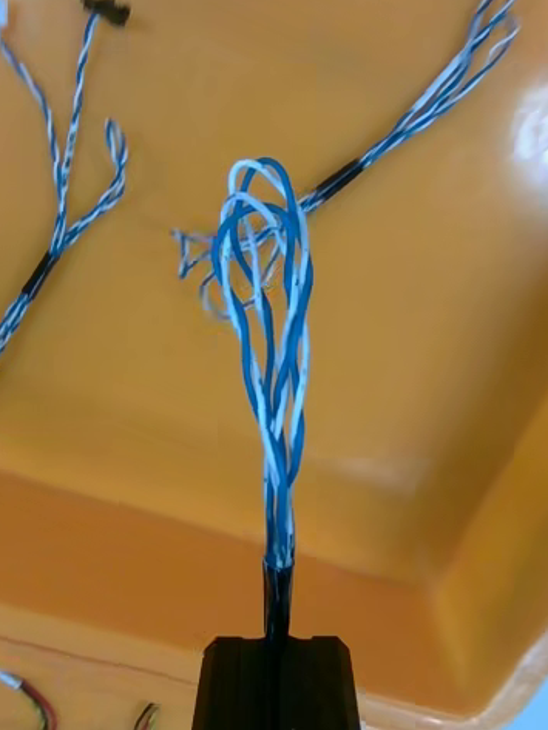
The depth of the point at column 189, row 715 exceeds that of the point at column 408, row 611 by 4.8 cm.
The point at column 520, row 165 and the point at column 189, row 715 are 31.8 cm apart.
Relative to the camera, the point at column 422, row 91 sits at a depth of 20.9 cm.
Measured from the camera, the point at column 520, row 165 is 22.0 cm away.
In camera coordinates, the point at column 199, row 124 has a depth of 21.1 cm.
The distance separating the point at column 408, row 611 and the point at column 263, row 84 is roughly 23.5 cm.
